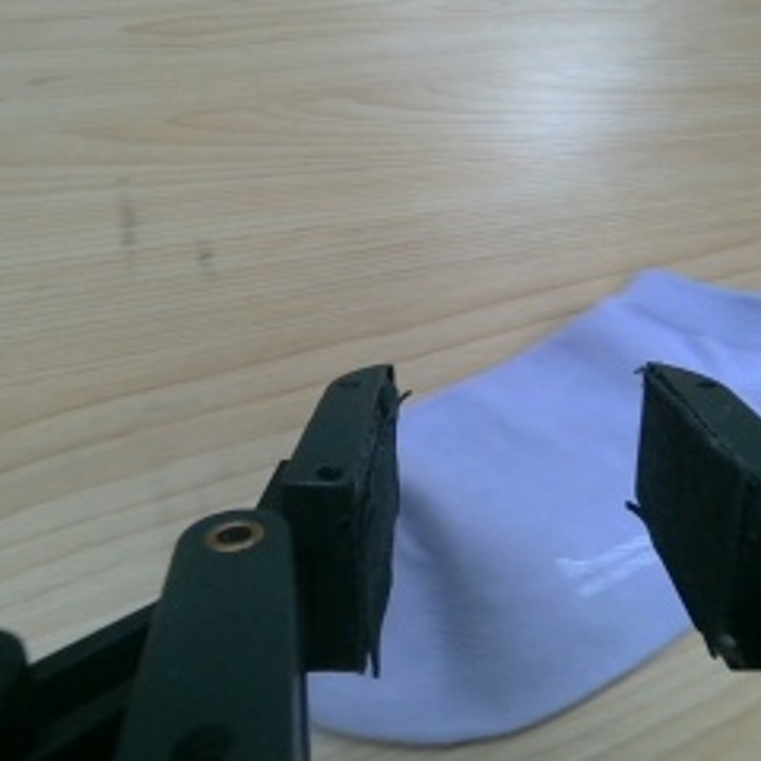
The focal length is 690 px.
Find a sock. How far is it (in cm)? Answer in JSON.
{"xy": [534, 610], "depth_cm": 15.5}
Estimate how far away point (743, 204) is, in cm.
24.7
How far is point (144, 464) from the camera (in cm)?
16.8
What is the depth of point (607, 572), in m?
0.164
